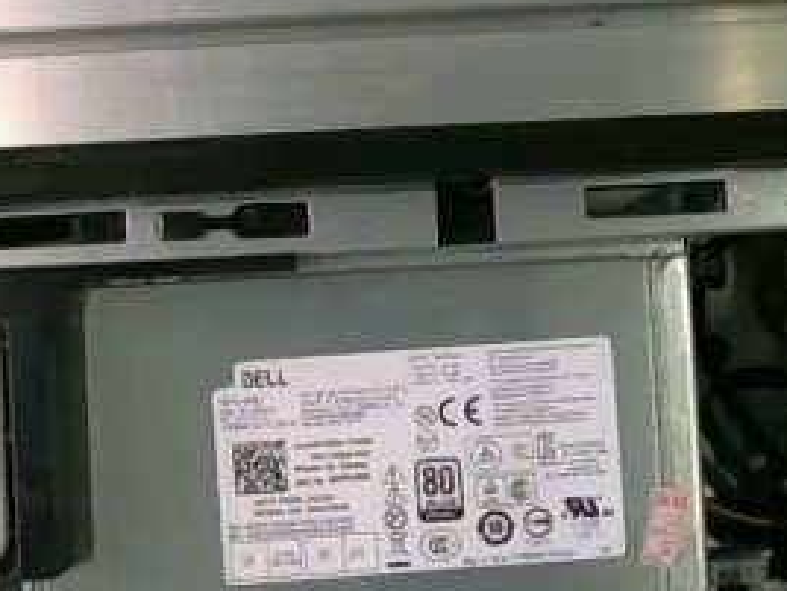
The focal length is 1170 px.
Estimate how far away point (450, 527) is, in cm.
22.3
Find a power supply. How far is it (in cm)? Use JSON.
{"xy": [374, 471], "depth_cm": 22.3}
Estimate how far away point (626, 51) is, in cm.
38.7
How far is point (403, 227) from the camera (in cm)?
21.5
